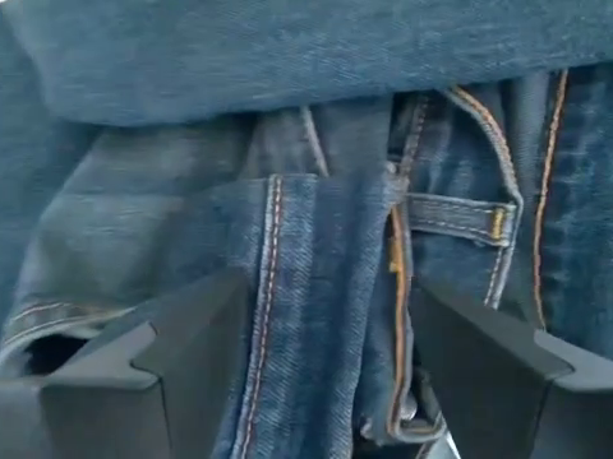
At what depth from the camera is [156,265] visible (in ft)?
0.403

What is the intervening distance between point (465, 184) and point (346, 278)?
51mm

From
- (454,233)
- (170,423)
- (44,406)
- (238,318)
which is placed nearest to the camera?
(44,406)

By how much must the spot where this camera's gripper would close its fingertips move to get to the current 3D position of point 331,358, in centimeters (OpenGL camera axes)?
(0.2, -1.7, -0.6)

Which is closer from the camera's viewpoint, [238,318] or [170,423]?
[170,423]

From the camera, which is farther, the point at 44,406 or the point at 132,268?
the point at 132,268

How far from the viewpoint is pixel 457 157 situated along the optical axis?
0.432ft

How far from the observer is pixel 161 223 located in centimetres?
12.4

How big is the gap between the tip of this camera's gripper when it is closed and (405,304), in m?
0.029

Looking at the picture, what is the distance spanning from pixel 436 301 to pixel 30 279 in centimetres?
11.3

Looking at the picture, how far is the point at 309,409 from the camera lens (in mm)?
116

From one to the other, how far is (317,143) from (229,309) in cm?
6.1

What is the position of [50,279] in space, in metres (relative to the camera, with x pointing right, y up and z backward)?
(-0.075, -0.015, -0.118)

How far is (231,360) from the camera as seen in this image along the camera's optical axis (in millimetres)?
94

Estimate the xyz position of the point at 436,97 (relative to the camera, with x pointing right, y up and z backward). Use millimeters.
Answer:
(39, 40, -128)

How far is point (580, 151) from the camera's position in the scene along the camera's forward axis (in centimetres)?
13.5

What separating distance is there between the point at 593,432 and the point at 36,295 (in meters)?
0.131

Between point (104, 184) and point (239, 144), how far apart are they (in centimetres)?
4.4

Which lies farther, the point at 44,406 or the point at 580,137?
the point at 580,137

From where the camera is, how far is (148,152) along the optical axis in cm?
12.8

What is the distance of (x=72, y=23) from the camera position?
0.394ft

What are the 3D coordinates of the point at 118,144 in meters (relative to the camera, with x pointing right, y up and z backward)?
(-0.060, 0.027, -0.128)

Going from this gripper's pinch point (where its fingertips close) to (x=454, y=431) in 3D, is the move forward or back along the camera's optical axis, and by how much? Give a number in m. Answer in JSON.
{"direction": "back", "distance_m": 0.024}

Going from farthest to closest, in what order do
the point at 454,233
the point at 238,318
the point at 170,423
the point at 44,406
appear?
the point at 454,233, the point at 238,318, the point at 170,423, the point at 44,406

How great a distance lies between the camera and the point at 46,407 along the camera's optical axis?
3.4cm

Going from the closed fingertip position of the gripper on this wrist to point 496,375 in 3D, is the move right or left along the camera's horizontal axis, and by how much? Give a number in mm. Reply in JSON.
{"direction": "right", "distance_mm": 27}

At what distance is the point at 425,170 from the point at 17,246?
0.471 ft
